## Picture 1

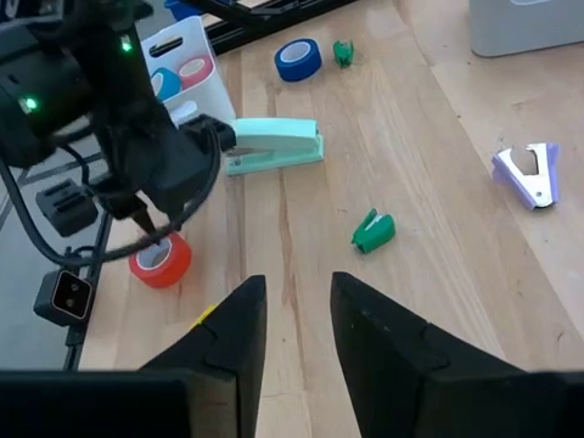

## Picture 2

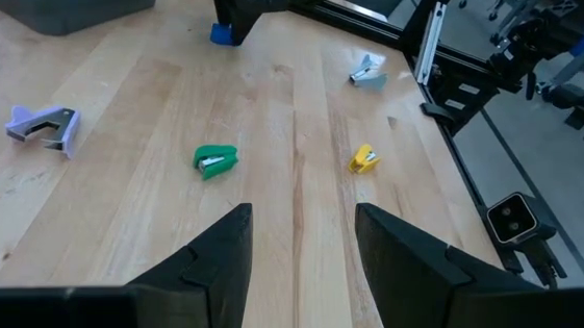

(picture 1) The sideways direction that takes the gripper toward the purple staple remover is right.
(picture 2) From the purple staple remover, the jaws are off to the right as seen in the photo.
